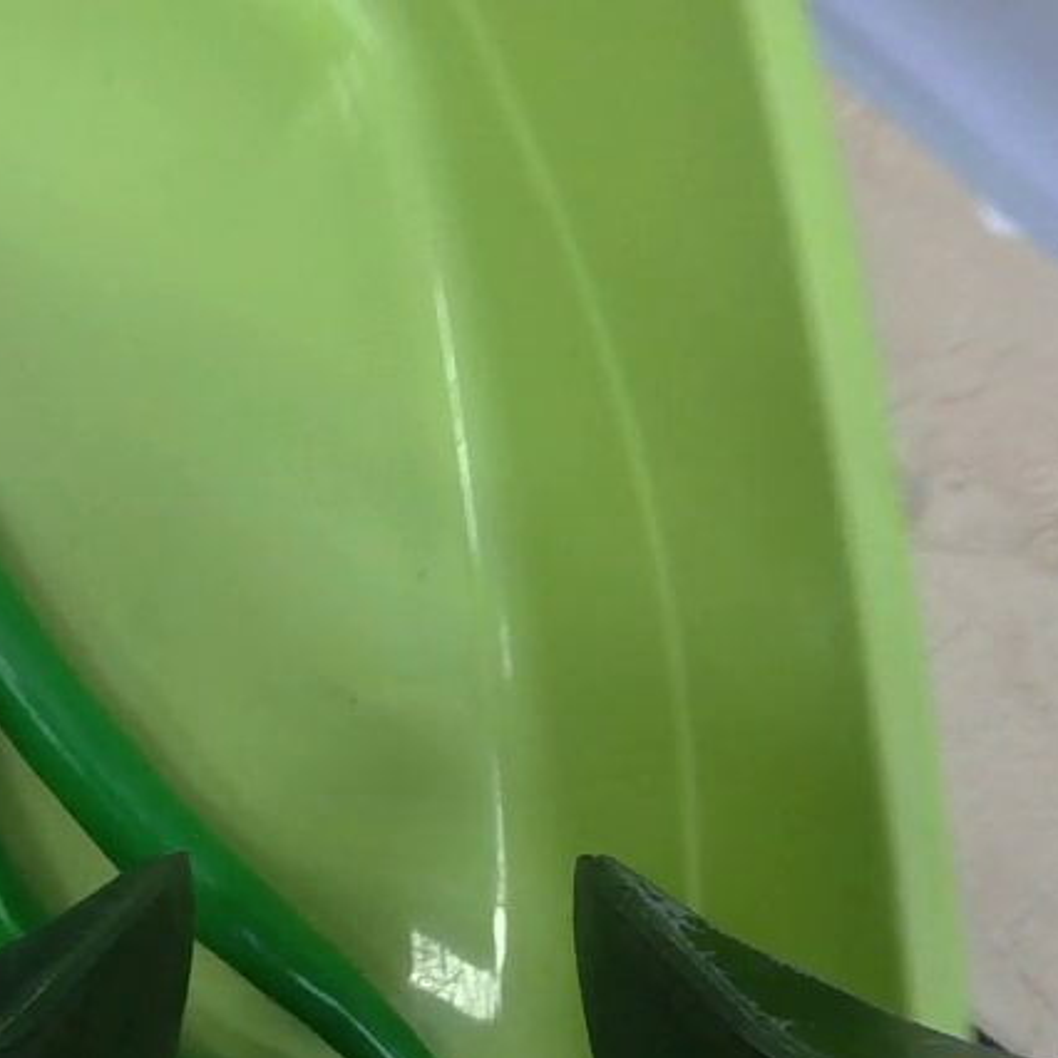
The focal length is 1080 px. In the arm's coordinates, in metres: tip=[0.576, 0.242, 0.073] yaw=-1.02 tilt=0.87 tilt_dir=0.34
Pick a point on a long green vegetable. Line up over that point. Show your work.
Long green vegetable: at (88, 758)
Spot straight below the gripper: (319, 843)
Gap right in the picture ≈ -0.039 m
Gap up in the picture ≈ 0.015 m
Picture right, in the arm's axes = (cos(yaw), sin(yaw)) = (cos(-1.02), sin(-1.02)) = (0.523, -0.852)
Picture up, in the arm's axes = (-sin(yaw), cos(yaw)) = (0.852, 0.523)
Move = gap right × picture right + gap up × picture up = -0.039 × (0.523, -0.852) + 0.015 × (0.852, 0.523) = (-0.008, 0.041) m
Target = tip + move = (0.576, 0.242) + (-0.008, 0.041) = (0.568, 0.283) m
Distance to move = √((-0.008)² + 0.041²) = 0.042 m
Lined up before moving (within 0.02 m)? 0.042 ≥ 0.02, so no
